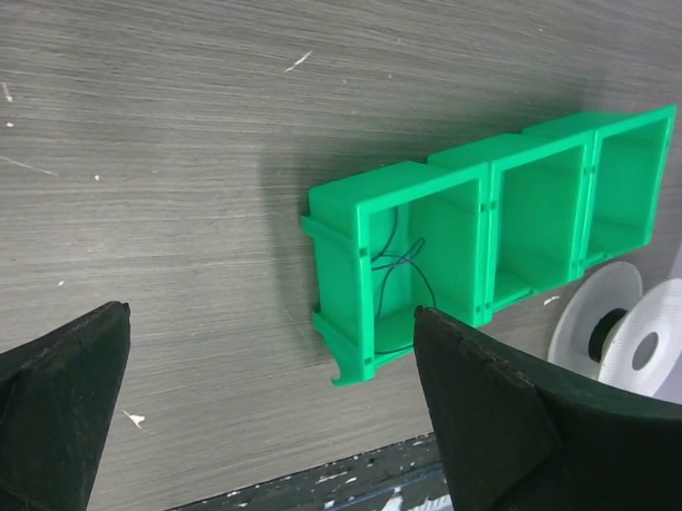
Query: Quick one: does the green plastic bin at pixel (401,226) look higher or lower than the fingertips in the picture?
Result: Higher
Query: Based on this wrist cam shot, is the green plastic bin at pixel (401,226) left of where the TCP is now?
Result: No
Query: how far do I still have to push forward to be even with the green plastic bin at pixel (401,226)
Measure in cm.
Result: 21.1 cm
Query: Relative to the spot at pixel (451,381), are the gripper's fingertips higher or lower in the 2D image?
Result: Higher
